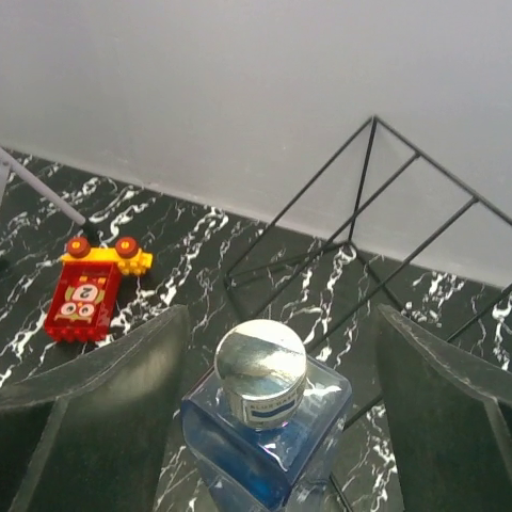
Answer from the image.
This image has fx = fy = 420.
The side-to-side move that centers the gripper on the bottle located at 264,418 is 6mm to the left.
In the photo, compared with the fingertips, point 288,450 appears lower.
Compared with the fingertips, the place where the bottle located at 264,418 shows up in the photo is lower.
